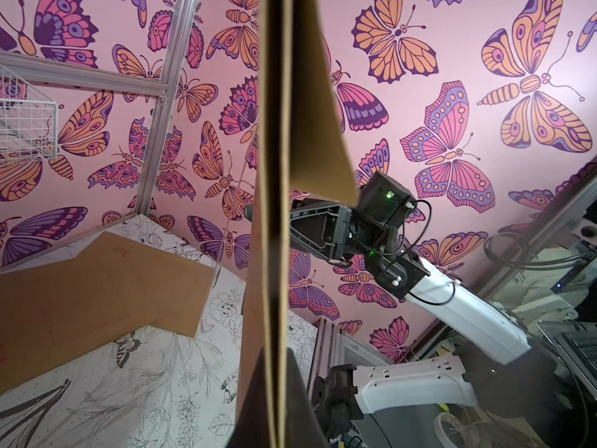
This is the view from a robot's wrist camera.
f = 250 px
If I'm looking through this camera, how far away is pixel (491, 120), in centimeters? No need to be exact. About 59 centimeters.
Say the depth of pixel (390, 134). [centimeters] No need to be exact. Roughly 64 centimeters.
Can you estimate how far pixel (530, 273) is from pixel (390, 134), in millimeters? I'd say 438 millimeters.
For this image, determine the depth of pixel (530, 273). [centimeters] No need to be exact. 63 centimeters or so.
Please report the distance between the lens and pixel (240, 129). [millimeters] That's 710 millimeters.
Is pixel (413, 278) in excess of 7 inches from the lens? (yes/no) Yes.
